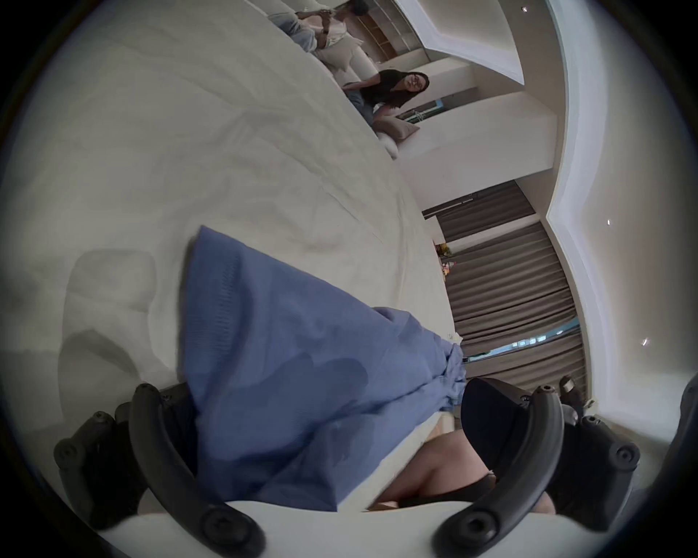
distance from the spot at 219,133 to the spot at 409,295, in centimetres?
About 40.2 cm
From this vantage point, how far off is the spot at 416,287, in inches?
About 19.3 in
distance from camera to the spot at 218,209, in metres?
About 0.106 m
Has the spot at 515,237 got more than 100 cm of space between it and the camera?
Yes
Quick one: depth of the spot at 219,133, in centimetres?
About 11.1 cm
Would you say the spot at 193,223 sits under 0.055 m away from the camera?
No
